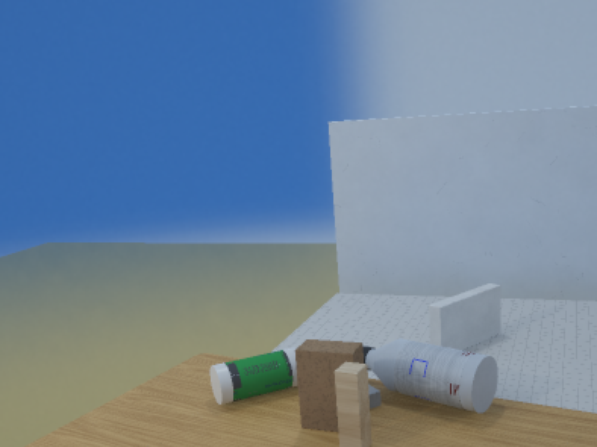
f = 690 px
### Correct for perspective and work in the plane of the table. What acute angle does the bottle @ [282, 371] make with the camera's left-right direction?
23°

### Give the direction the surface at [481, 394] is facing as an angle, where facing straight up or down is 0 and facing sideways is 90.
90°

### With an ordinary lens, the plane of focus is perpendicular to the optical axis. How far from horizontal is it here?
80°

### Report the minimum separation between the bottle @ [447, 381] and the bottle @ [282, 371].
3.5cm

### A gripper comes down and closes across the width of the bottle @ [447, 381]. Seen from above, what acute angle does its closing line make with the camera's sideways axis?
48°

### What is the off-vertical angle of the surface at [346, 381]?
1°

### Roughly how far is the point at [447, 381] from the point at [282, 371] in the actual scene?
21.1cm

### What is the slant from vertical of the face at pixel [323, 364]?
0°

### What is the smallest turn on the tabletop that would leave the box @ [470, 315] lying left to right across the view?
39°

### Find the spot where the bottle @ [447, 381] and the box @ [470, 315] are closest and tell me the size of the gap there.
8.5cm

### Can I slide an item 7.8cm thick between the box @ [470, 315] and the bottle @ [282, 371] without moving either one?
Yes

